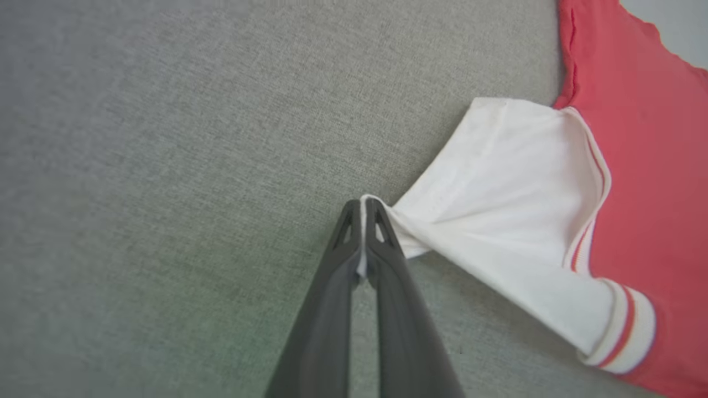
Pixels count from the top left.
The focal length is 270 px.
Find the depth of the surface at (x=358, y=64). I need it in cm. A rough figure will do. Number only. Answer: 13
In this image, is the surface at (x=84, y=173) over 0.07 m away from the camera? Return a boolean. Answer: true
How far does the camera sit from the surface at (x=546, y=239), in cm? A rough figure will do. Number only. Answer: 14
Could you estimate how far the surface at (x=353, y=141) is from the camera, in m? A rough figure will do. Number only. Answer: 0.12
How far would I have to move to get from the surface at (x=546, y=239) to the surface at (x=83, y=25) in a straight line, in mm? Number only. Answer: 234
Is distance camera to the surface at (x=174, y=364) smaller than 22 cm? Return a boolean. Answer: true
